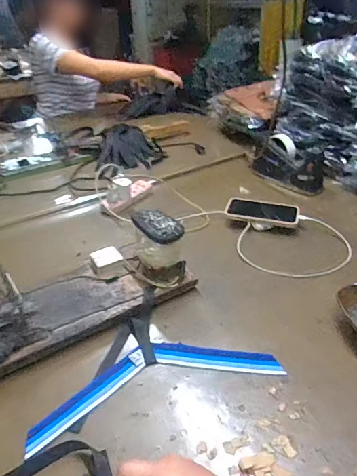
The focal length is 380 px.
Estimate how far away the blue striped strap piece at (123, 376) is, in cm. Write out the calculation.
Edge pixels: (26, 437), (274, 356)
Physical size ≈ 35.4 cm
Apparent size = √((274 − 26)² + (437 − 356)²) = 261 px
Depth = focal length × physical size / apparent size = 380 × 35.4 / 261 = 51.5 cm
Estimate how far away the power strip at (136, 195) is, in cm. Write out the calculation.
Edge pixels: (100, 210), (152, 181)
Physical size ≈ 14.9 cm
Apparent size = √((152 − 100)² + (210 − 181)²) = 60 px
Depth = focal length × physical size / apparent size = 380 × 14.9 / 60 = 94.4 cm
